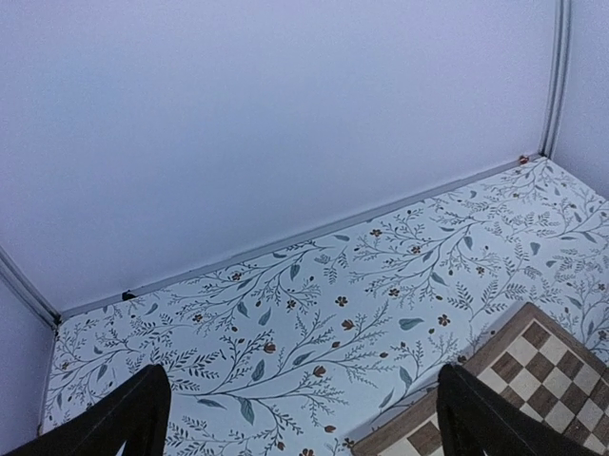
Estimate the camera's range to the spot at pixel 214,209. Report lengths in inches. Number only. 19.6
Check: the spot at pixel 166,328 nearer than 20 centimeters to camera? No
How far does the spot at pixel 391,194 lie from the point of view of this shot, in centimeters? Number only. 59.0
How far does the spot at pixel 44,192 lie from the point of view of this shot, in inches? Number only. 15.2
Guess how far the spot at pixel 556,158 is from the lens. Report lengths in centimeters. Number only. 63.7
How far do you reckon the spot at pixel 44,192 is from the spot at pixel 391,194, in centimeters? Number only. 59.7
